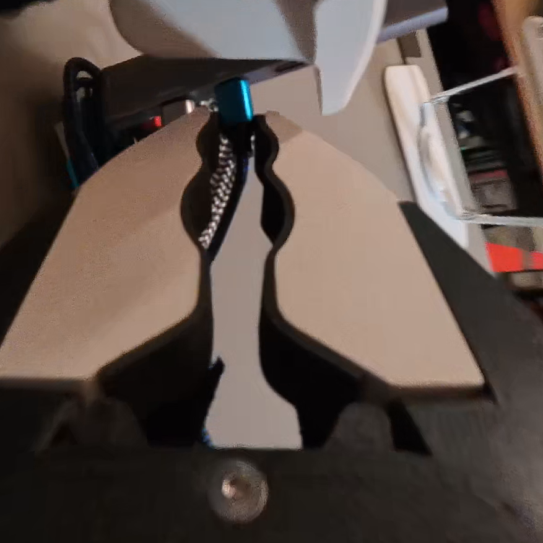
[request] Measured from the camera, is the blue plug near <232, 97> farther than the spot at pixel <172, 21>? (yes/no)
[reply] yes
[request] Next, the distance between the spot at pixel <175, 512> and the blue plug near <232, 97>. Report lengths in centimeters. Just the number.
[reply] 9.7
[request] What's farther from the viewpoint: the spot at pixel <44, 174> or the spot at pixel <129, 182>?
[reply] spot at pixel <44, 174>
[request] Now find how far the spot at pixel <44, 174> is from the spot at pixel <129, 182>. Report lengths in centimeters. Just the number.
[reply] 7.4
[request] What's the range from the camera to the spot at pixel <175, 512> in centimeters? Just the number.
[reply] 5.6
